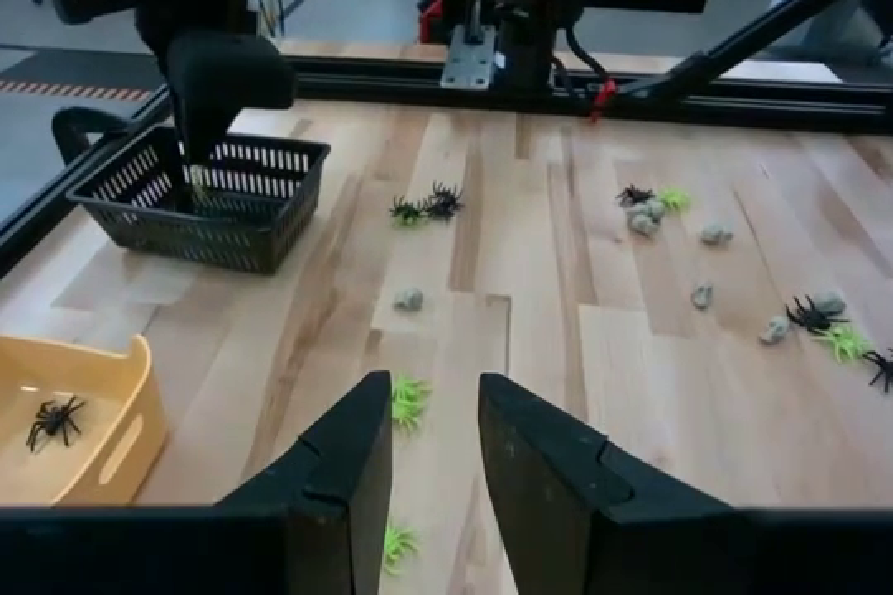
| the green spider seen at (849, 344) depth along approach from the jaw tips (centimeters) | 19.6 |
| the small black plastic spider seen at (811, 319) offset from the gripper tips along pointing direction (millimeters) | 216 |
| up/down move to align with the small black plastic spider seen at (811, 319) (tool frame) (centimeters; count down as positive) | 6.9 |
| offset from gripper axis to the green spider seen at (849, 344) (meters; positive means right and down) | (0.267, 0.078) |
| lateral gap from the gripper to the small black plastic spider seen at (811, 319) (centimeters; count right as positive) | 25.6 |
